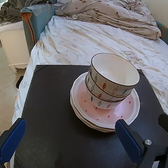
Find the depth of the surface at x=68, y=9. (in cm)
103.5 centimetres
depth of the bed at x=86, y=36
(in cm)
63.1 centimetres
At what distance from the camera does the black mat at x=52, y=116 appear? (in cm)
26.0 centimetres
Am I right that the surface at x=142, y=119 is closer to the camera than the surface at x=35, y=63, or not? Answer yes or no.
Yes
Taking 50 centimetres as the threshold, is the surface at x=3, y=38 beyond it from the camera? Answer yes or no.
Yes
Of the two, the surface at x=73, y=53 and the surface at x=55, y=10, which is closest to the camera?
The surface at x=73, y=53
